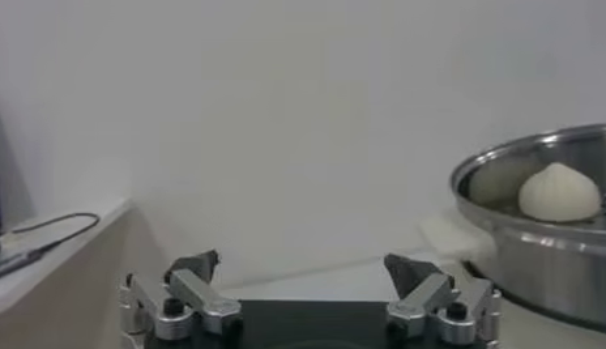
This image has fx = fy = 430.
How far does pixel <333, 221> lie from the point of view of this shot? I need it in inches. -> 29.9 inches
Camera-to-pixel <568, 186> range? I need it in inches. -> 18.5 inches
depth of pixel <476, 16>
I need it in inches. -> 26.9 inches
Relative to the camera, is pixel <554, 292> farther off than pixel <161, 208>? Write 1 for yes and 0 for no. -> 0
